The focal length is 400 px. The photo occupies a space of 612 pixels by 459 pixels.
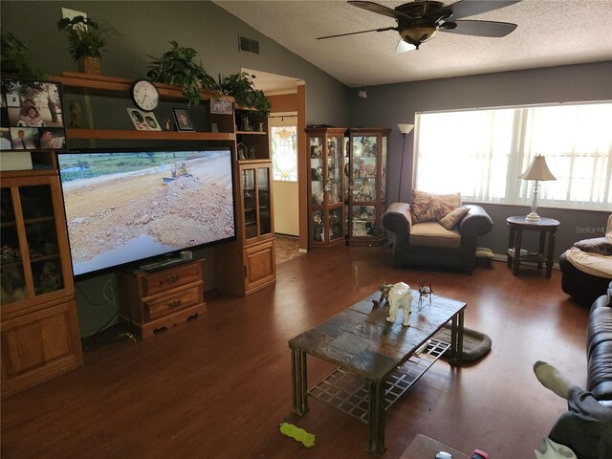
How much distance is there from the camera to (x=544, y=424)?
2.14 metres

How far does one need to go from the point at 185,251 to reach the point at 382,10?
241 centimetres

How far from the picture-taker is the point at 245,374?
2.65 meters

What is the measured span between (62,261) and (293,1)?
9.08 ft

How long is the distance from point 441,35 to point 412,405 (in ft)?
11.1

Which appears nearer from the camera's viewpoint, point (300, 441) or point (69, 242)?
point (300, 441)

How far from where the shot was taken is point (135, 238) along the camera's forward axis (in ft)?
10.1

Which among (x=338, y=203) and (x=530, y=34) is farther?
(x=338, y=203)

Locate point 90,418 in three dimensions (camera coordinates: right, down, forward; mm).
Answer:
(-1206, 1056, 2260)

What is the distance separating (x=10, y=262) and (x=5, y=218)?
264 millimetres

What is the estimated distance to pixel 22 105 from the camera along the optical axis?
7.47 feet

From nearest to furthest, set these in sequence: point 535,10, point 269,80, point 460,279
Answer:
point 535,10, point 460,279, point 269,80

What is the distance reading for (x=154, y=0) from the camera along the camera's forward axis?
337 centimetres

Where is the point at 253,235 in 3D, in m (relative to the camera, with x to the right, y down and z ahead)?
(-0.52, 0.06, 4.05)

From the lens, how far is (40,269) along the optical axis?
101 inches

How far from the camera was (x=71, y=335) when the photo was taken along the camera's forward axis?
270 centimetres

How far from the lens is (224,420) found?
2223 millimetres

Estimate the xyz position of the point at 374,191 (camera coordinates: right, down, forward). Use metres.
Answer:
(0.99, -0.55, 5.87)

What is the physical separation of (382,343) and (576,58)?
397 cm

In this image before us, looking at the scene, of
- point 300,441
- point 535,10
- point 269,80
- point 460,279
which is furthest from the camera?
point 269,80

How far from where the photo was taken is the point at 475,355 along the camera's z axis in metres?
2.77

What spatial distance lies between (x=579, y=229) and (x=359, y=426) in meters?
3.90

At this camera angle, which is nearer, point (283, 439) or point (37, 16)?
point (283, 439)
